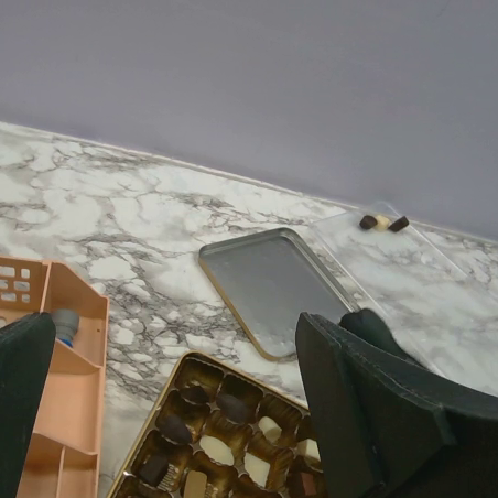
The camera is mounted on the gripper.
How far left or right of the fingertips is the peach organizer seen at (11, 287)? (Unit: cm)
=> left 17.6
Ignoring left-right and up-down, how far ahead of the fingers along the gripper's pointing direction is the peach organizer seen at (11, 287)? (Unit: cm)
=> 18.4
